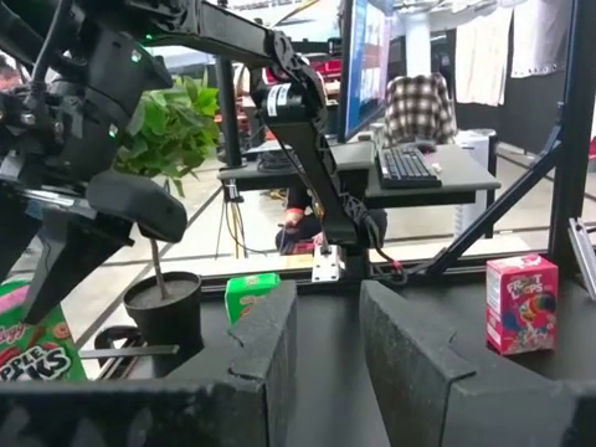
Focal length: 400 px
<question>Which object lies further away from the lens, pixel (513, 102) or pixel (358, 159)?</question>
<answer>Pixel (513, 102)</answer>
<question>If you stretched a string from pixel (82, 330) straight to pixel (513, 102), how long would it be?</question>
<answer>5078 mm</answer>
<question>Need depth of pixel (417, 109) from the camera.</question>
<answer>3276 mm</answer>
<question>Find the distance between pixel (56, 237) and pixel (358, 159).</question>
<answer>1015 mm</answer>
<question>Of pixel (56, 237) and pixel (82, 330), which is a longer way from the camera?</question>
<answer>Pixel (82, 330)</answer>
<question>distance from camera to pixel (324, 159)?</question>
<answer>579 mm</answer>
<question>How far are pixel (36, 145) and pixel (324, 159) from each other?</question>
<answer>396 mm</answer>
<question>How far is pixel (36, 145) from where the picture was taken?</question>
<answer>236 mm</answer>
